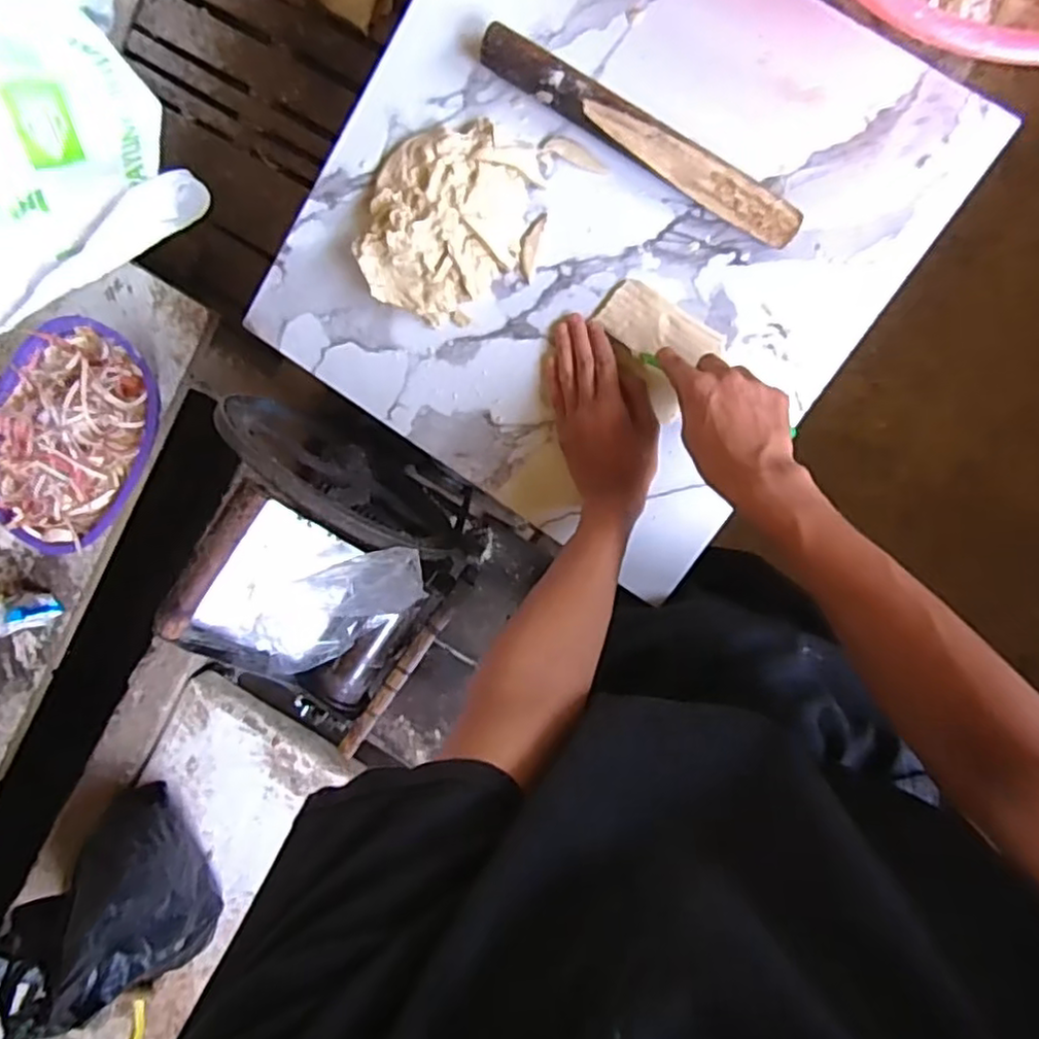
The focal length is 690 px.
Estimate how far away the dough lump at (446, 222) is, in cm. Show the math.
Endpoints: (446, 124), (446, 326)
Physical size ≈ 17.9 cm
Size in pixels = 326 − 124 = 202 px
Depth = focal length × physical size / size in pixels = 690 × 17.9 / 202 = 61.1 cm
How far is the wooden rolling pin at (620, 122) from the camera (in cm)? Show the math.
Endpoints: (481, 40), (796, 236)
Physical size ≈ 31.5 cm
Size in pixels = √((796 − 481)² + (236 − 40)²) = 371 px
Depth = focal length × physical size / size in pixels = 690 × 31.5 / 371 = 58.6 cm
